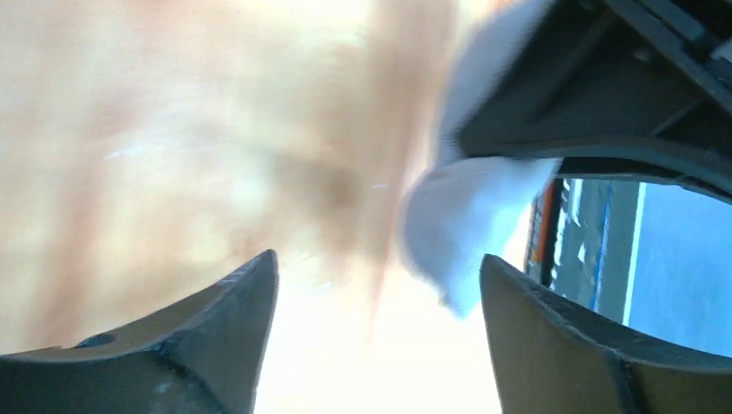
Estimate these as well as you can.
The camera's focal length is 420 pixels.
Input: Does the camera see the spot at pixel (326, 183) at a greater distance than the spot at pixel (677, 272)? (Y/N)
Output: N
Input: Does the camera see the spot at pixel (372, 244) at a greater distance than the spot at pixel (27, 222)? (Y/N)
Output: Y
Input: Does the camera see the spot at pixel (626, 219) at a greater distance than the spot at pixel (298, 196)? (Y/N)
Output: Y
